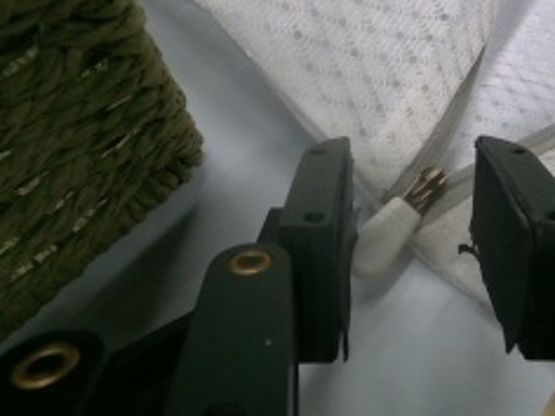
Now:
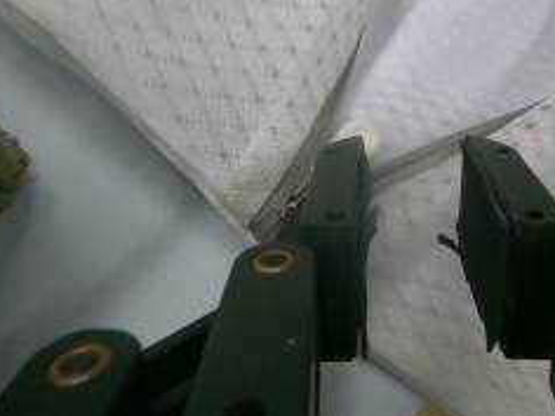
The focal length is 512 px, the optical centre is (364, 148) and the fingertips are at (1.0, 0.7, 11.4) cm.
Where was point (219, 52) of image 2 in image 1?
[360, 36]
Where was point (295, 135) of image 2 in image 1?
[429, 117]
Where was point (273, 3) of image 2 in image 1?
out of view
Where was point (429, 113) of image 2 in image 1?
[546, 95]
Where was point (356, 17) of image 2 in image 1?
[487, 7]
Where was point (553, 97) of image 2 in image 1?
out of view
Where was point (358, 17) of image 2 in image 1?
[489, 7]
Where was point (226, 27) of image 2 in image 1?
[367, 11]
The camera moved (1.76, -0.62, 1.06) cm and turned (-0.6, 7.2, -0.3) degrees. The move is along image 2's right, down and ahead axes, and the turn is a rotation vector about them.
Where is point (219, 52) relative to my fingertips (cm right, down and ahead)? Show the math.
Same point in image 1: (360, 36)
Lens distortion: small
With the camera's turn undone = (360, 36) rotated by (0.6, -7.2, 0.3) degrees = (296, 29)
Parallax in x = 296 - 219 = 77 px
Pixels from centre = 296 - 364 = -68 px
Depth = (focal length * move right - pixels from centre * move ahead) / parallax = (512 * 1.76 - (-68) * 1.06) / 77 = (901.12 - (-72.08)) / 77 = 973.2 / 77 = 12.6 cm
Right of the camera = (x - centre x) * depth / focal length = (219 - 364) * 12.6 / 512 = -3.6 cm
Down from the camera = (y - centre y) * depth / focal length = (52 - 148) * 12.6 / 512 = -2.4 cm
Offset = (right, down, depth) - fingertips = (-3.6, -2.4, 12.6) - (1.0, 0.7, 11.4) = (-4.6, -3.1, 1.2) cm
Would closing now pinch that exact spot? no
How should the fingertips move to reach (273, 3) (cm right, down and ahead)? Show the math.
Same point in image 1: out of view, so can't triangulate
Depth by eye: about 13.6 cm
Right of the camera = (x - centre x) * depth / focal length = (273 - 364) * 13.6 / 512 = -2.4 cm
Down from the camera = (y - centre y) * depth / focal length = (3 - 148) * 13.6 / 512 = -3.9 cm
Offset = (right, down, depth) - fingertips = (-2.4, -3.9, 13.6) - (1.0, 0.7, 11.4) = (-3.4, -4.6, 2.2) cm
Would closing now pinch that exact spot? no
